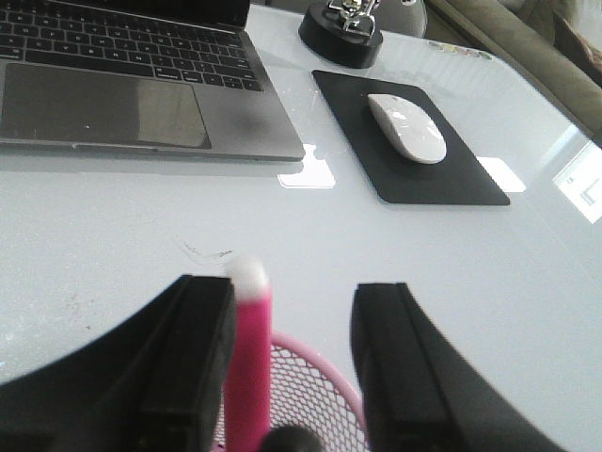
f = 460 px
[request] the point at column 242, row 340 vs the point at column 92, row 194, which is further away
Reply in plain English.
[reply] The point at column 92, row 194 sits farther back.
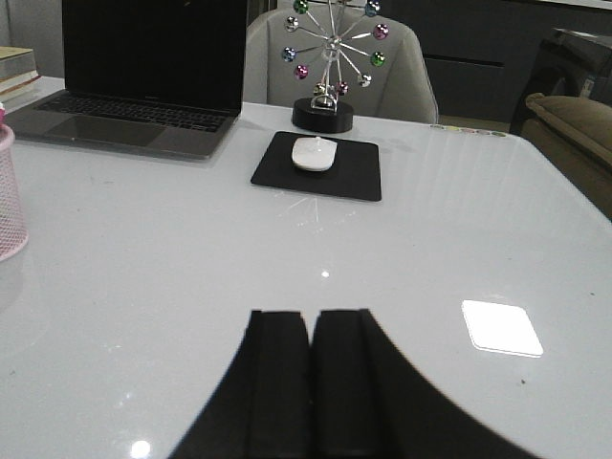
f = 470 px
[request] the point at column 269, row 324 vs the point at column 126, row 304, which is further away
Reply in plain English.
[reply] The point at column 126, row 304 sits farther back.
